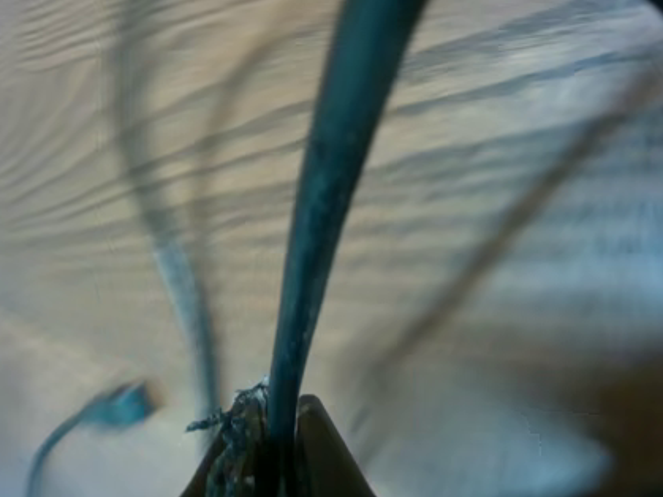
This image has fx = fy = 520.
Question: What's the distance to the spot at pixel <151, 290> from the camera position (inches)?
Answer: approximately 7.1 inches

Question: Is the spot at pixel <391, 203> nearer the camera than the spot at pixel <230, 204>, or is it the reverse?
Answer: the spot at pixel <391, 203>

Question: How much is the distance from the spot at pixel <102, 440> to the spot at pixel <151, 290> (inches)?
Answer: approximately 3.2 inches

